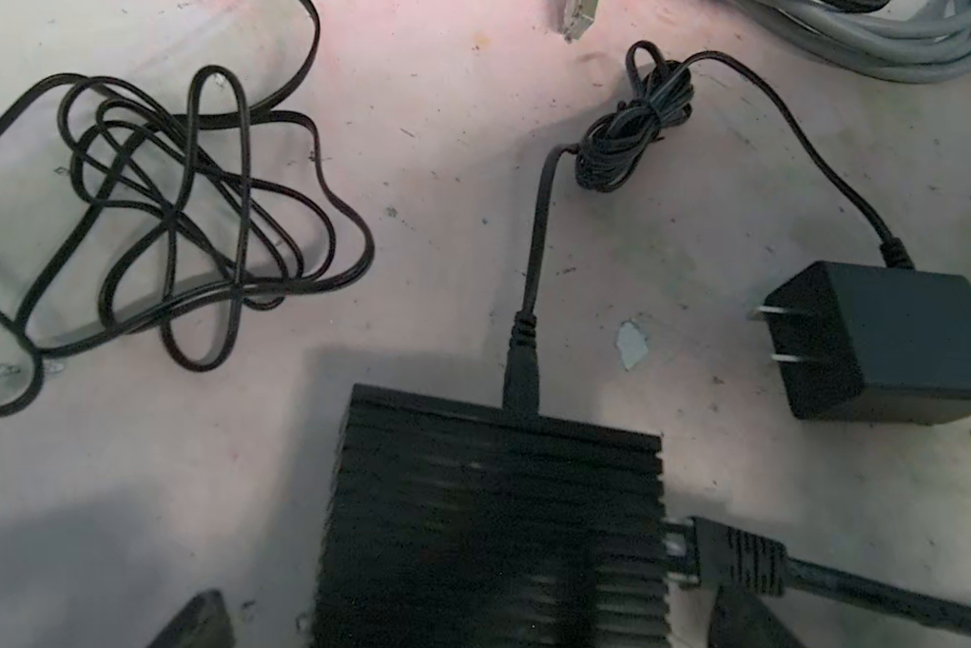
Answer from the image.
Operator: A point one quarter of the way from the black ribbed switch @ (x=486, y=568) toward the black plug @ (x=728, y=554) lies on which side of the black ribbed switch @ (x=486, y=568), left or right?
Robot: right
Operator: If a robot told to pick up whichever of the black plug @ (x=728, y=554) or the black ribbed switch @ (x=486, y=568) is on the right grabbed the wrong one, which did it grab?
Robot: the black ribbed switch
